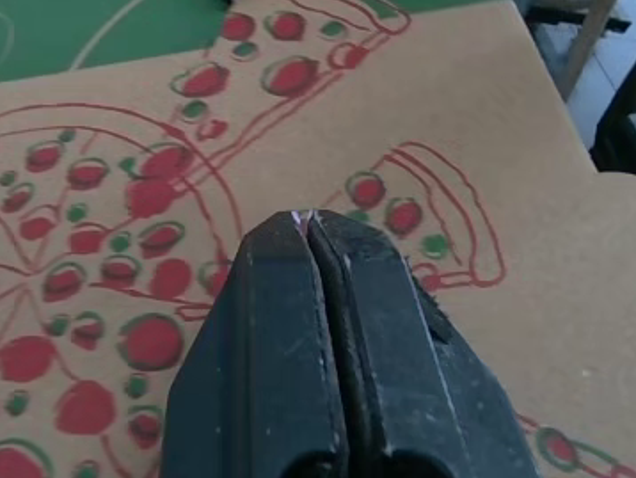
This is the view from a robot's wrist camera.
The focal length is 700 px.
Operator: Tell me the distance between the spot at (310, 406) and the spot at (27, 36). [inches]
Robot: 5.6 in
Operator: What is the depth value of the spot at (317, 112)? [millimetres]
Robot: 140 mm
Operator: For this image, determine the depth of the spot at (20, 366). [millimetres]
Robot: 113 mm
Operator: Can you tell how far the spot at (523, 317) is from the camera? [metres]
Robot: 0.110 m
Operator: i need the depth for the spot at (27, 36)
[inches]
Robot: 6.6 in
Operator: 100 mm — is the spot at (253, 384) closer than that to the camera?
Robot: yes
